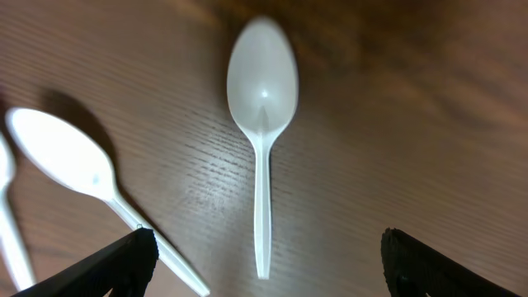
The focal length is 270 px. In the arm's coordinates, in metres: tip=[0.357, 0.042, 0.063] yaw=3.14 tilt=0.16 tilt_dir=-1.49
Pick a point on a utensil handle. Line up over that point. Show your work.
Utensil handle: at (13, 248)
Spot straight below the gripper: (266, 168)
Error right in the image ≈ -0.184 m
Error up in the image ≈ -0.067 m
Image right, in the arm's axes = (cos(yaw), sin(yaw)) = (cos(3.14), sin(3.14)) = (-1.000, 0.002)
Image up, in the arm's axes = (-sin(yaw), cos(yaw)) = (-0.002, -1.000)
Move = error right × image right + error up × image up = -0.184 × (-1.000, 0.002) + (-0.067) × (-0.002, -1.000) = (0.184, 0.067) m
Goal = tip + move = (0.357, 0.042) + (0.184, 0.067) = (0.541, 0.109) m
Distance to move = √(0.184² + 0.067²) = 0.196 m
Lined up before the move (within 0.02 m)? 0.196 ≥ 0.02, so no
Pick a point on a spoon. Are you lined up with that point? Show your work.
Spoon: at (262, 85)
Spot straight below the gripper: (266, 168)
Error right in the image ≈ -0.002 m
Error up in the image ≈ 0.050 m
Image right, in the arm's axes = (cos(yaw), sin(yaw)) = (cos(3.14), sin(3.14)) = (-1.000, 0.002)
Image up, in the arm's axes = (-sin(yaw), cos(yaw)) = (-0.002, -1.000)
Move = error right × image right + error up × image up = -0.002 × (-1.000, 0.002) + 0.050 × (-0.002, -1.000) = (0.002, -0.050) m
Goal = tip + move = (0.357, 0.042) + (0.002, -0.050) = (0.359, -0.008) m
Distance to move = √(0.002² + (-0.050)²) = 0.050 m
Lined up (within 0.02 m)? 0.050 ≥ 0.02, so no
